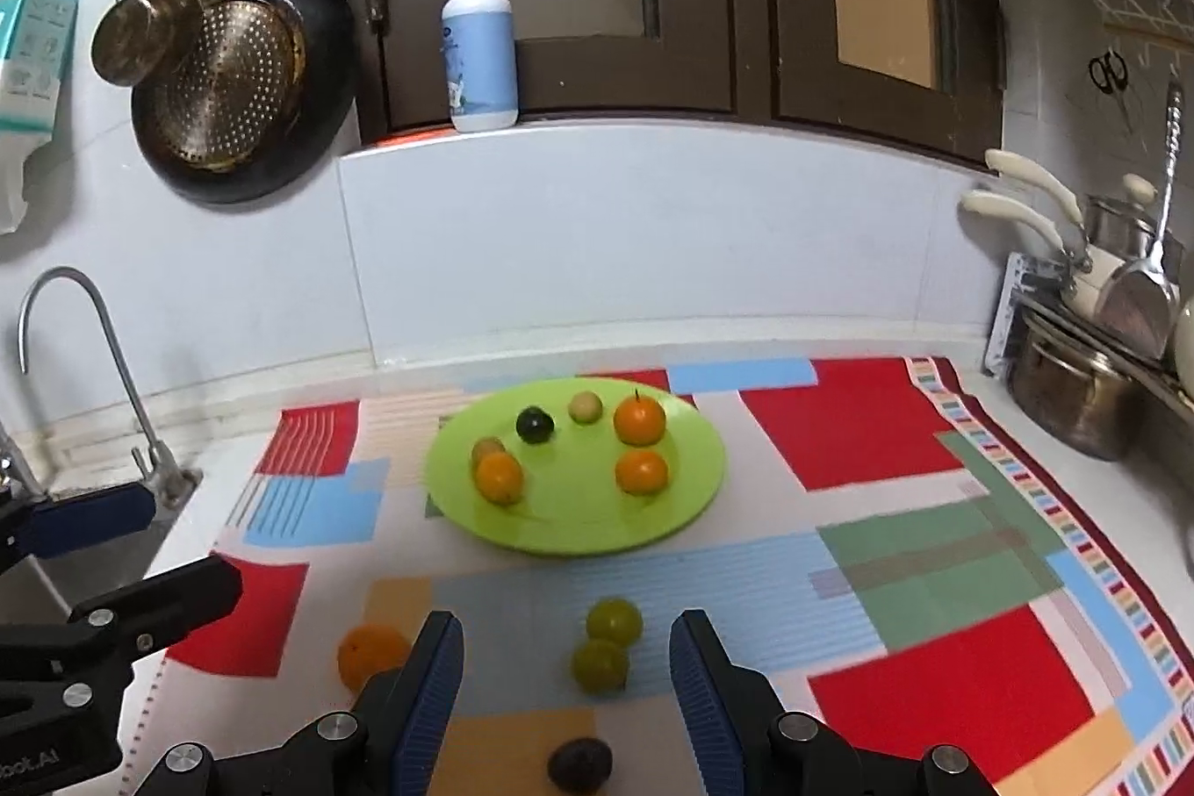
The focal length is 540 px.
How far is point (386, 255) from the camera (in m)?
0.427
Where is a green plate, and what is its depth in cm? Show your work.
Position in the image: (577, 516)
Edge pixels: (424, 467), (727, 467)
Size in pixels = 727 - 424 = 303 px
Actual size ≈ 21.7 cm
Depth = focal length * actual size / size in pixels = 540 * 21.7 / 303 = 38.7 cm
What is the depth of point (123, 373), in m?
0.354
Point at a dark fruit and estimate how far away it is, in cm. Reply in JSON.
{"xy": [579, 766], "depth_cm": 20.2}
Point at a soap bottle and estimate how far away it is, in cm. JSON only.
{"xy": [480, 42], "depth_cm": 32.8}
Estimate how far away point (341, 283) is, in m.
0.437
